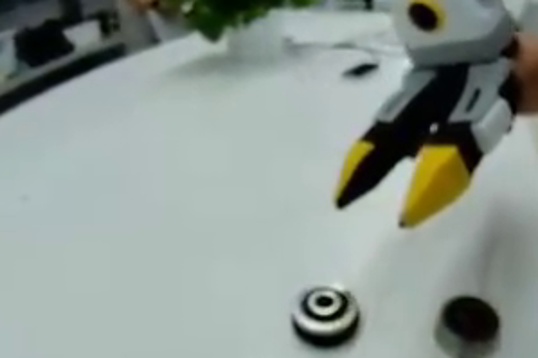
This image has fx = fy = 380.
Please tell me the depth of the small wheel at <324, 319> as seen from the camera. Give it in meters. Maybe 0.226m.
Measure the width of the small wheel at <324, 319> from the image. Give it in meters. My estimate is 0.041m.
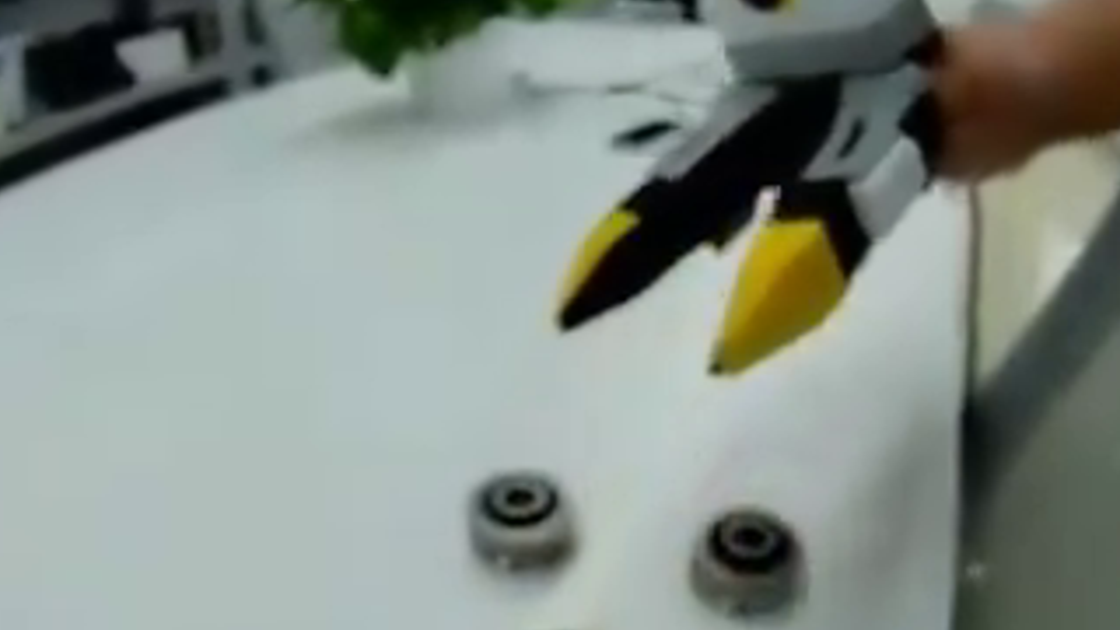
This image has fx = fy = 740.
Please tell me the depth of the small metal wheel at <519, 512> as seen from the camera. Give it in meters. Maybe 0.273m.
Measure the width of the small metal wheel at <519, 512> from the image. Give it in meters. My estimate is 0.038m.
